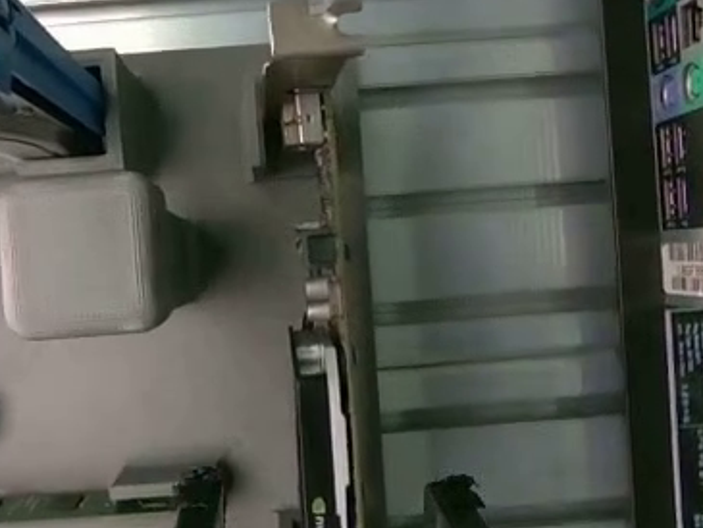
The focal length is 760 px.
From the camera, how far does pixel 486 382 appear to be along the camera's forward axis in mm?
285

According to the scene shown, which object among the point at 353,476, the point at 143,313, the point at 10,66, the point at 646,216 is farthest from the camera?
the point at 646,216

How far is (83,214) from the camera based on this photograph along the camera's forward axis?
0.424ft

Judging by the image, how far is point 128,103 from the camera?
0.24 meters

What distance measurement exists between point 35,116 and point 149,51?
9.7 cm

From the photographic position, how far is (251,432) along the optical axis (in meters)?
0.27

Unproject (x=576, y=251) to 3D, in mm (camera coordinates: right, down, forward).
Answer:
(82, -4, 285)

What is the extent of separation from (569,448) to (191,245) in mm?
157

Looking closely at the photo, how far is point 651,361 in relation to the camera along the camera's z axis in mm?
273

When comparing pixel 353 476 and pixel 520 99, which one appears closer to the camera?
pixel 353 476

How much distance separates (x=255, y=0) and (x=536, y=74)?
106 millimetres

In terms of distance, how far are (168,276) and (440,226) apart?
156 mm

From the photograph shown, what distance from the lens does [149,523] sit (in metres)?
0.24

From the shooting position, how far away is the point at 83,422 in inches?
10.46

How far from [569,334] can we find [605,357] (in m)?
0.02

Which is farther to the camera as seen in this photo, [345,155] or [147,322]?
[345,155]

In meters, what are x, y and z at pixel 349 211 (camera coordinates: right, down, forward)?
(-0.001, -0.019, 0.276)

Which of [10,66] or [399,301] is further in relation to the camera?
[399,301]

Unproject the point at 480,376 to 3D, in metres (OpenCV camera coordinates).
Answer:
(0.047, 0.042, 0.284)

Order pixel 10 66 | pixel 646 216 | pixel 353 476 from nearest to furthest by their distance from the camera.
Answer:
pixel 10 66, pixel 353 476, pixel 646 216

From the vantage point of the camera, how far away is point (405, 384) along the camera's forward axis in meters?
0.28

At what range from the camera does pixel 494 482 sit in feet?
0.94

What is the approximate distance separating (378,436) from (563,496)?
0.07 metres
